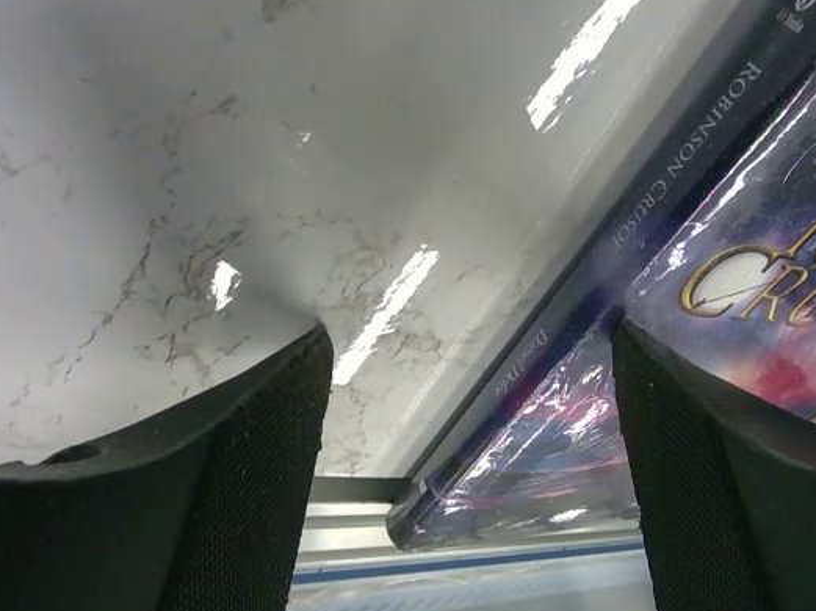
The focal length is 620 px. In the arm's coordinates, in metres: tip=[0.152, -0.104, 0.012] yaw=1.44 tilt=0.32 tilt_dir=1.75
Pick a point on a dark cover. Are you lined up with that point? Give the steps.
Dark cover: at (544, 466)
Where the gripper would land: (455, 305)
Gap right in the picture ~ 0.022 m
Gap up in the picture ~ -0.065 m
Picture right, in the arm's axes = (cos(yaw), sin(yaw)) = (cos(1.44), sin(1.44)) = (0.130, 0.991)
Picture up, in the arm's axes = (-sin(yaw), cos(yaw)) = (-0.991, 0.130)
Move = gap right * picture right + gap up * picture up = 0.022 * (0.130, 0.991) + (-0.065) * (-0.991, 0.130) = (0.067, 0.013) m
Target = tip + move = (0.152, -0.104) + (0.067, 0.013) = (0.219, -0.091) m
Distance to move = sqrt(0.067**2 + 0.013**2) = 0.068 m
Lined up (within 0.02 m)? 0.068 >= 0.02, so no
